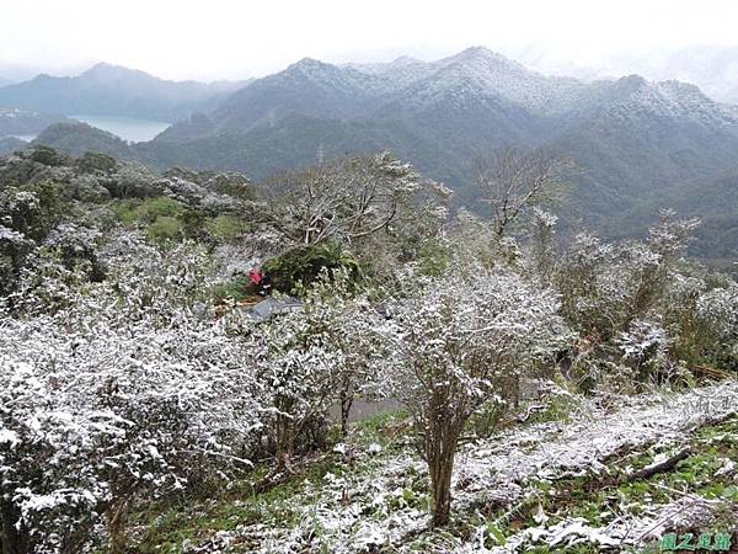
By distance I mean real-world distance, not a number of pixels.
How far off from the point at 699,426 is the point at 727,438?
0.52 m

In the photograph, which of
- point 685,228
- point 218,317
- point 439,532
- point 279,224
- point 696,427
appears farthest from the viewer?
point 279,224

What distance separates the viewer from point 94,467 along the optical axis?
3617 mm

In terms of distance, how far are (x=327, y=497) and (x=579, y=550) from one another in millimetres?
3146

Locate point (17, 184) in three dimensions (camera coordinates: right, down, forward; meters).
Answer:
(-17.83, -4.71, 28.58)

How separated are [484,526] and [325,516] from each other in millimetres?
1784

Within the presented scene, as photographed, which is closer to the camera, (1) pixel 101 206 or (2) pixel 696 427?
(2) pixel 696 427

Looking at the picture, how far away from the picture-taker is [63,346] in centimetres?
475

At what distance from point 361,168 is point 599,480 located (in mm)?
20239

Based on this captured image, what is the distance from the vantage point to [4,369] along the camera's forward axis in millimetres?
3701

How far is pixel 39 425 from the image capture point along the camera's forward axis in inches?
129

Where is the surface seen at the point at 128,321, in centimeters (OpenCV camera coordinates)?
(-309, 58, 723)

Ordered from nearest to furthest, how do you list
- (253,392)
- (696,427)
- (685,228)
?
(696,427), (253,392), (685,228)

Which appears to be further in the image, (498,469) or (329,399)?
(329,399)

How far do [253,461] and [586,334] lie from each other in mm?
7347

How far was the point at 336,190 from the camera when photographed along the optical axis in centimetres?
2267

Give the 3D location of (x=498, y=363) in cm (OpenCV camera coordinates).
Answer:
(101, 68, 438)

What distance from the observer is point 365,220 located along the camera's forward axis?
24375 mm

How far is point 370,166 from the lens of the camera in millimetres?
23250

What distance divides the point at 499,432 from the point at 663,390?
195 centimetres

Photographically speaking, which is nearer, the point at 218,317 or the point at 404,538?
the point at 404,538

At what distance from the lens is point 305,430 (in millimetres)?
7688

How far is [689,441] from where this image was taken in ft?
14.6
